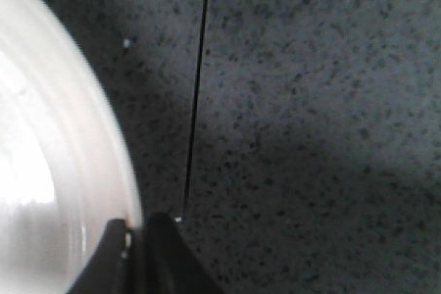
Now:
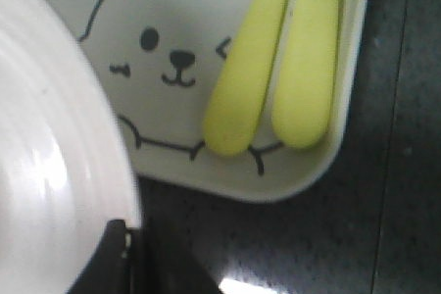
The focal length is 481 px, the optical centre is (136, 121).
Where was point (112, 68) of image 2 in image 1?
out of view
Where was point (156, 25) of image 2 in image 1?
out of view
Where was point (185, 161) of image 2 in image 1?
out of view
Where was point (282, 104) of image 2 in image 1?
out of view
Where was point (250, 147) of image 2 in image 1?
out of view
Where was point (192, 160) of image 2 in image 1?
out of view
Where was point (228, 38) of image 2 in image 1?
out of view
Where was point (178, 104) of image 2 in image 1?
out of view
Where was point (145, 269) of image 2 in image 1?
on the gripper
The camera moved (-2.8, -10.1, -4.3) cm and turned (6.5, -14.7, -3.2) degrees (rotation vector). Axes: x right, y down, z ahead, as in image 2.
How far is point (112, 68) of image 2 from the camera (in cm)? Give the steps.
Match in image 1: out of view, so can't triangulate
Estimated depth ~ 23.2 cm
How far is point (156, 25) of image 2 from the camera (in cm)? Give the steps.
Match in image 1: out of view, so can't triangulate
Estimated depth ~ 22.7 cm
